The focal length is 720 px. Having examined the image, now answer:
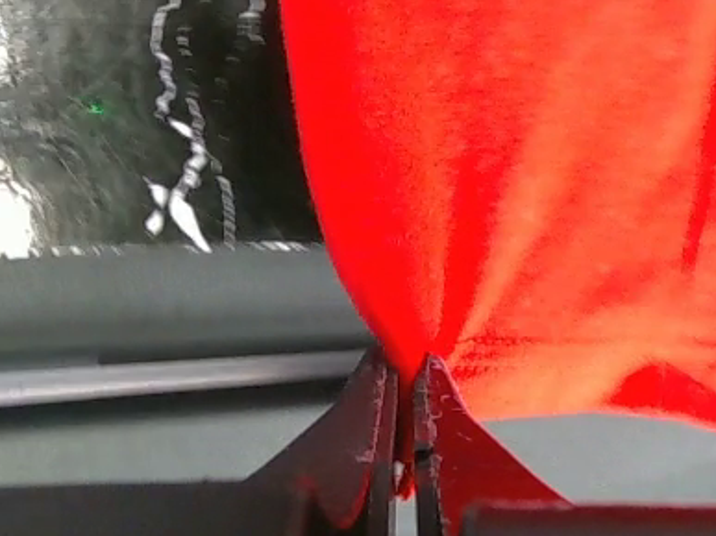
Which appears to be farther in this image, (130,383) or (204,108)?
(130,383)

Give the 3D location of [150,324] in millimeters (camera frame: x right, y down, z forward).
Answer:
(-44, 12, 158)

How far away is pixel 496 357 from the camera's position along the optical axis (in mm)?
148

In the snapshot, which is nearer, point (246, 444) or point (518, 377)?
point (518, 377)

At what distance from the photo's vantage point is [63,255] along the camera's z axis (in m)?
0.147

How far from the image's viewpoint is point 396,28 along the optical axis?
0.405ft

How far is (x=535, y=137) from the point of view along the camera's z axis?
134 mm

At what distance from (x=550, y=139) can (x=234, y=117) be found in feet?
0.197

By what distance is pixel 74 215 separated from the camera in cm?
14.2

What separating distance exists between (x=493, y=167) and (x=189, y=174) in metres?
0.058

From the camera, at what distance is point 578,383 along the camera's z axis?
0.159 metres

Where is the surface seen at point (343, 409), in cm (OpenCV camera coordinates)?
(-0.2, 2.1, 11.0)

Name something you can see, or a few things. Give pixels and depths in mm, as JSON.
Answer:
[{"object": "red cloth", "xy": [563, 111], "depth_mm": 134}]

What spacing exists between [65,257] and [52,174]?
0.018 meters

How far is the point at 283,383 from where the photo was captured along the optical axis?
0.569 ft

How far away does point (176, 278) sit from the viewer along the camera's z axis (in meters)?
0.154

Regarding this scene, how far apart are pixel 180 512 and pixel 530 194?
11.0cm

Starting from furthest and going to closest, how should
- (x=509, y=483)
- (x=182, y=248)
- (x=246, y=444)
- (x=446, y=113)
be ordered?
1. (x=246, y=444)
2. (x=182, y=248)
3. (x=446, y=113)
4. (x=509, y=483)
